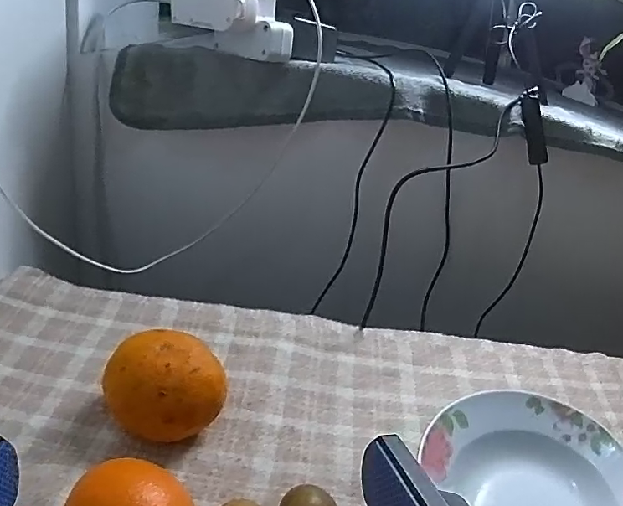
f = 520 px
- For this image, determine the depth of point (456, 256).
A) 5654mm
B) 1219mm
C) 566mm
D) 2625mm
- C)
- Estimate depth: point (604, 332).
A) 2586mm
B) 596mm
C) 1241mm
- B)
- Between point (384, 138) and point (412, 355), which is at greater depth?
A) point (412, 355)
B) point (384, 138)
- B)
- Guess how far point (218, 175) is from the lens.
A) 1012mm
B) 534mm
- B)
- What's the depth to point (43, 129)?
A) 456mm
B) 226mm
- A)
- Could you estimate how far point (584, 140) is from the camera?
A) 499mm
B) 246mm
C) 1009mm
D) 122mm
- A)
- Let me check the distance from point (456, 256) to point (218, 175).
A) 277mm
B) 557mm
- A)
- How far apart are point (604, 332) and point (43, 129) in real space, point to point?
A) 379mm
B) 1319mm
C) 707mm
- C)
